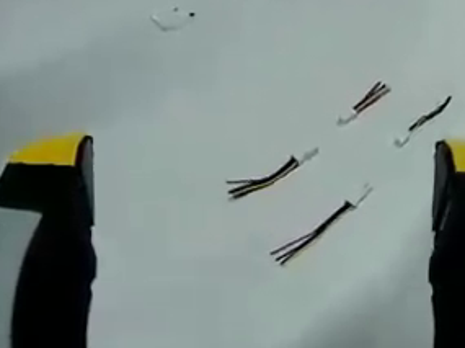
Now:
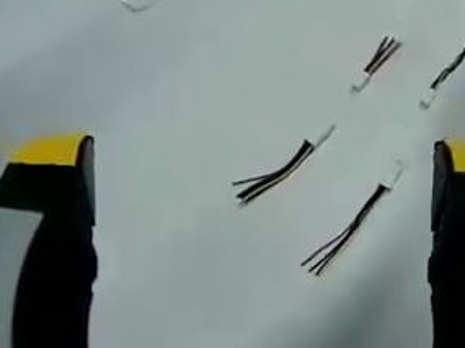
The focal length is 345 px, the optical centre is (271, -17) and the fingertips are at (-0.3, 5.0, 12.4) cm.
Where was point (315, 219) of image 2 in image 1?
[288, 221]
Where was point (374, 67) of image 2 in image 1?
[362, 106]
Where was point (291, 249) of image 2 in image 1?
[264, 241]
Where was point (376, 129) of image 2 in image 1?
[353, 157]
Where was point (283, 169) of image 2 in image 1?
[270, 176]
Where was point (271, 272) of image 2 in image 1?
[248, 260]
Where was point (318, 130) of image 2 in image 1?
[304, 149]
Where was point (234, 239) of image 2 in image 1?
[220, 228]
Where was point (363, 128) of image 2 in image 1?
[343, 154]
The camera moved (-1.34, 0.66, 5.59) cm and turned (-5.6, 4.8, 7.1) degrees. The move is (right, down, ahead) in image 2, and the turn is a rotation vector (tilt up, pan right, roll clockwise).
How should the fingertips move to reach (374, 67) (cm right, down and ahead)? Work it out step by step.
Match in image 1: (362, 106)
Lens distortion: too large to triangulate
Depth by eye ≈ 30.4 cm
Right of the camera ≈ 9.6 cm
Down from the camera ≈ 7.9 cm
Offset = (right, down, depth) - fingertips = (9.6, 7.9, 30.4) - (-0.3, 5.0, 12.4) = (9.9, 2.9, 18.0) cm
Would the fingertips close on that exact spot? no
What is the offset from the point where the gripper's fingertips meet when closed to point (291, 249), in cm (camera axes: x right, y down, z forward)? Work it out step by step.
Match in image 1: (264, 241)
Lens distortion: large, but it has little effect on this depth
With the camera's turn undone = (264, 241) rotated by (5.6, -4.8, -7.1) degrees = (264, 193)
Shift in y = 193 - 249 = -56 px
Pixels from centre = 193 - (-17) = 210 px
Depth = (focal length * move down - pixels from centre * move ahead) / shift = (345 * 0.66 - 210 * 5.59) / (-56) = (227.7 - 1173.9) / (-56) = -946.2 / (-56) = 16.9 cm
Right of the camera ≈ 1.3 cm
Down from the camera ≈ 16.7 cm
Offset = (right, down, depth) - fingertips = (1.3, 16.7, 16.9) - (-0.3, 5.0, 12.4) = (1.6, 11.7, 4.5) cm
Would the fingertips close on that exact spot? no
